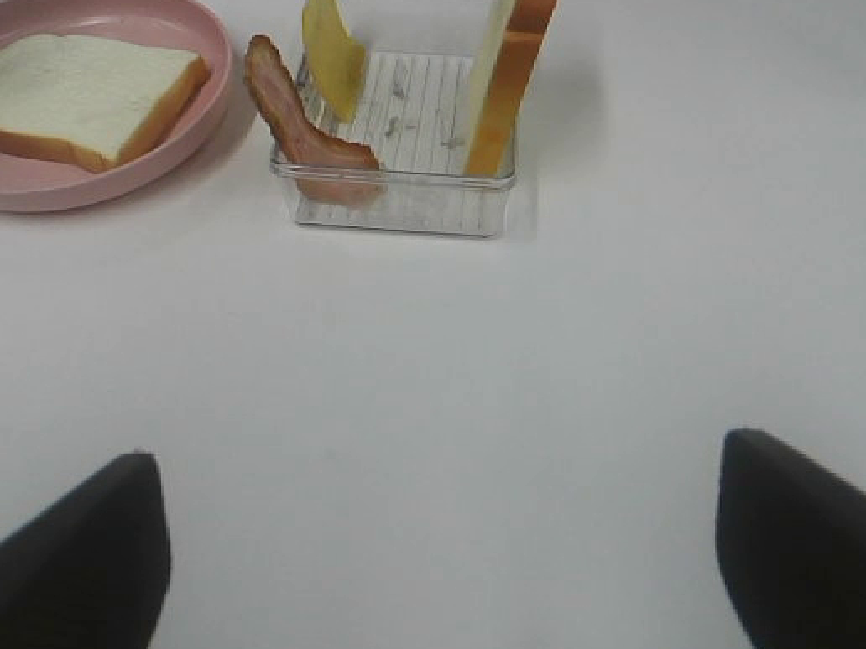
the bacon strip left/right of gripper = Left.
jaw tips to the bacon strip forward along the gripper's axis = 35.4 centimetres.
